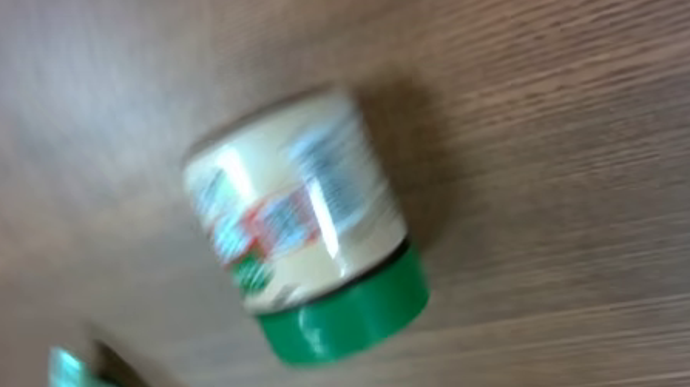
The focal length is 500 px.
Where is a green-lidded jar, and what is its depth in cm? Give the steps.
Location: (287, 187)
Opposite edges: (224, 266), (392, 197)
Size in pixels = sqrt((392 - 224)^2 + (266 - 197)^2) = 182 px
Actual size ≈ 6.2 cm
Distance from the camera = focal length * actual size / size in pixels = 500 * 6.2 / 182 = 17.0 cm
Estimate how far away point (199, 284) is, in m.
0.253
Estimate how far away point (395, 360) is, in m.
0.239
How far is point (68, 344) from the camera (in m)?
0.289
